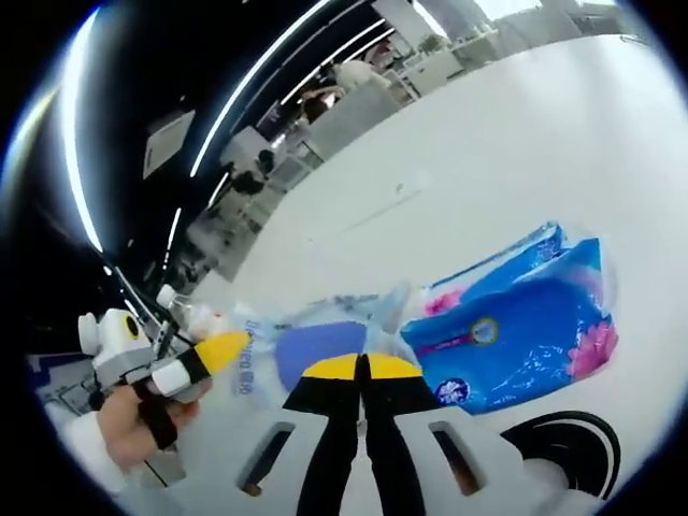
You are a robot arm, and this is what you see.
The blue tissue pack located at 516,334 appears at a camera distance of 10.3 cm.
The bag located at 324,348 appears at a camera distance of 19.5 cm.
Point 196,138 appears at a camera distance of 311.2 cm.
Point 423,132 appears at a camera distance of 42.3 cm.
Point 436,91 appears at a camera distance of 60.2 cm.
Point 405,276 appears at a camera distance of 21.3 cm.
